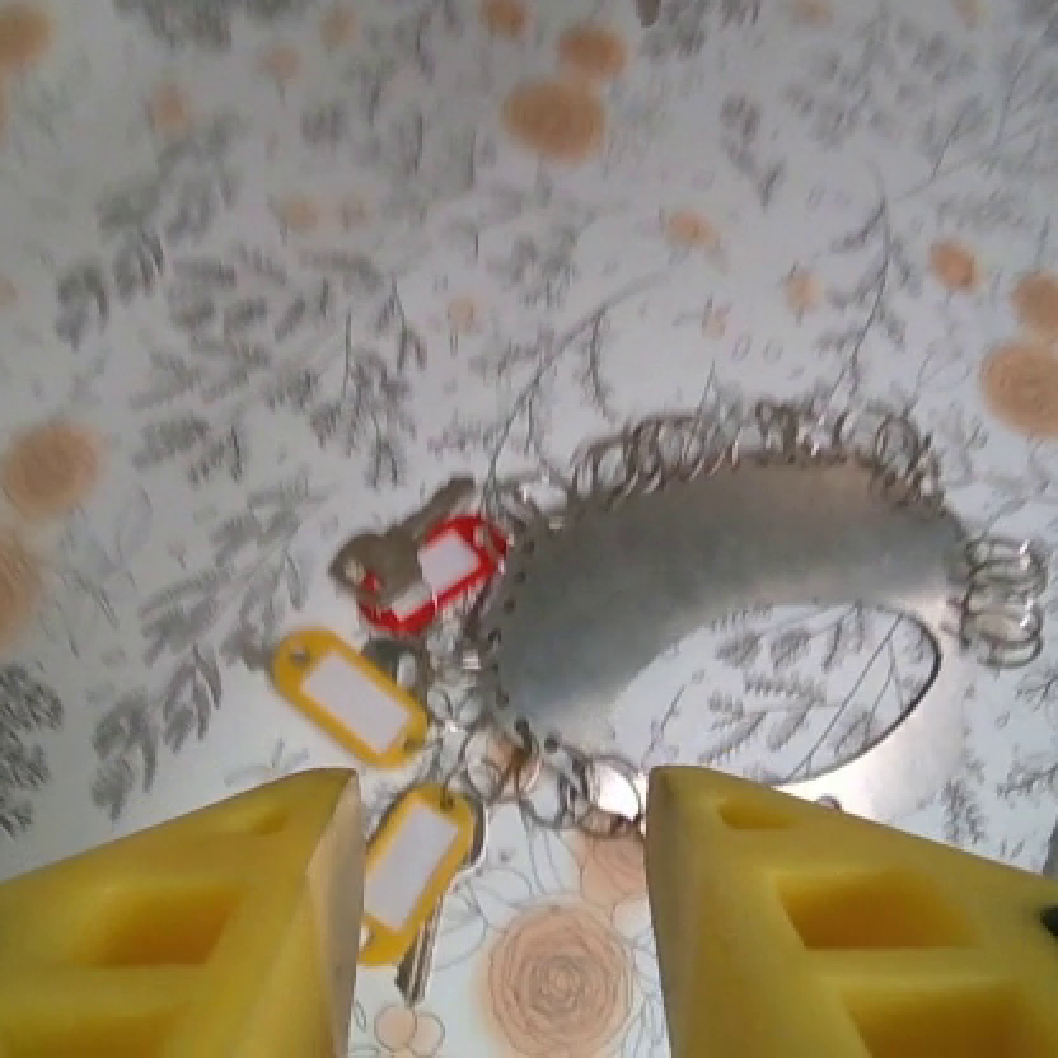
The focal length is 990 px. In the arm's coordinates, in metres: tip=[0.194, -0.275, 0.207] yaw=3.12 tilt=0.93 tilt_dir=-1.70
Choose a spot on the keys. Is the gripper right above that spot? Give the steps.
Keys: at (431, 570)
Going straight down, the gripper lands at: (404, 904)
Error right in the image: about 0.005 m
Error up in the image: about 0.092 m
Image right, in the arm's axes = (cos(yaw), sin(yaw)) = (cos(3.12), sin(3.12)) = (-1.000, 0.022)
Image up, in the arm's axes = (-sin(yaw), cos(yaw)) = (-0.022, -1.000)
Move = error right * image right + error up * image up = 0.005 * (-1.000, 0.022) + 0.092 * (-0.022, -1.000) = (-0.007, -0.092) m
Goal = tip + move = (0.194, -0.275) + (-0.007, -0.092) = (0.187, -0.367) m
Length of the move = sqrt((-0.007)^2 + (-0.092)^2) = 0.092 m
Lined up (within 0.02 m)? 0.092 >= 0.02, so no
